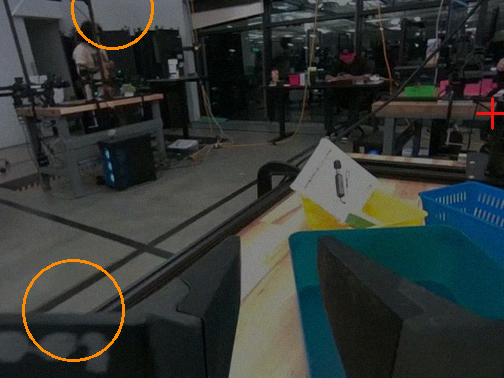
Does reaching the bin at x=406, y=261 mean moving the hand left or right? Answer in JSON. {"value": "right"}
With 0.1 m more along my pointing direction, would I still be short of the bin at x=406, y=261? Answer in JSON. {"value": true}
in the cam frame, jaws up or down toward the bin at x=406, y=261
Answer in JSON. {"value": "down"}
